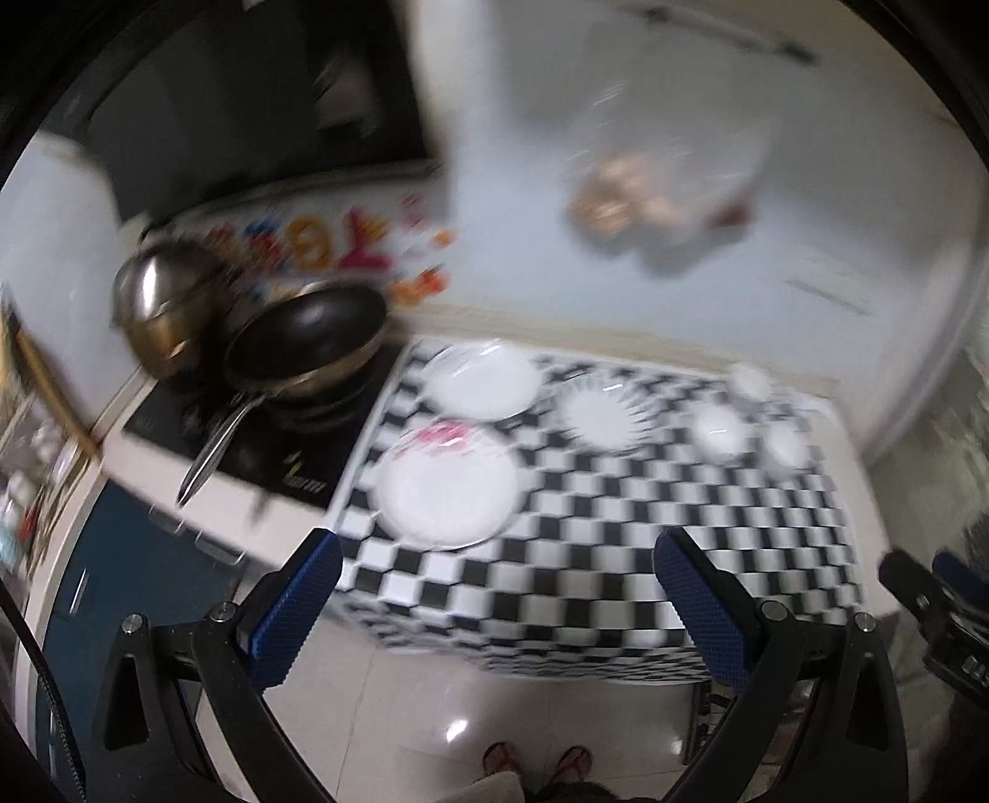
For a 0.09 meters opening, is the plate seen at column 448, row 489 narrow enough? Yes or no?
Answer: no
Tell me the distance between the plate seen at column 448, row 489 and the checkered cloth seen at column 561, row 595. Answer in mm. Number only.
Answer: 227
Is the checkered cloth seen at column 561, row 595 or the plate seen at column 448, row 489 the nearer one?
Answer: checkered cloth
